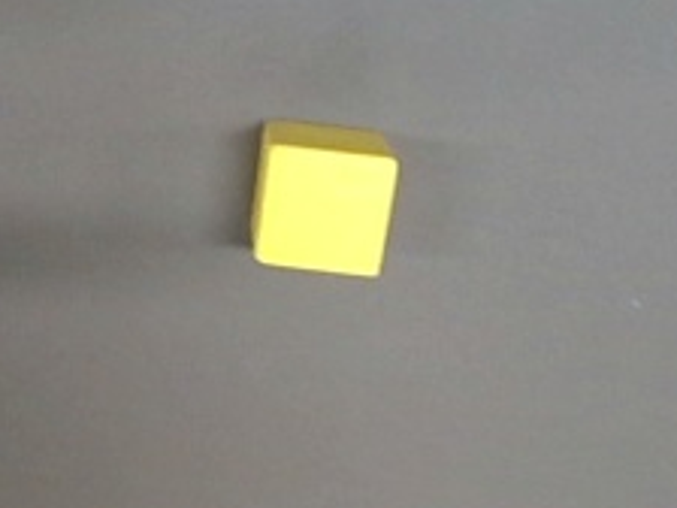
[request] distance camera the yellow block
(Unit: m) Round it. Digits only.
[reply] 0.45
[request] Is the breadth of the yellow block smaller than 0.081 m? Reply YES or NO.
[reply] YES
